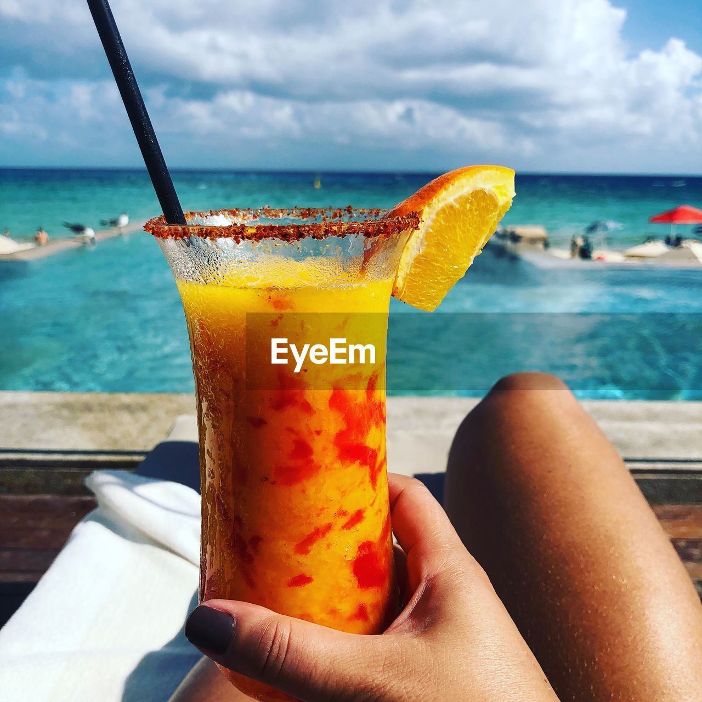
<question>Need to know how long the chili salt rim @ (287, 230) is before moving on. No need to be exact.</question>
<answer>3 in</answer>
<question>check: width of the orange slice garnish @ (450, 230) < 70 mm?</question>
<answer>yes</answer>
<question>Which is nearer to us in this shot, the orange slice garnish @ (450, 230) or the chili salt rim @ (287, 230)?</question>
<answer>the chili salt rim</answer>
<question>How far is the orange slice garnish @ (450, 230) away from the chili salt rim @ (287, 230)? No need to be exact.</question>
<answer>3 in</answer>
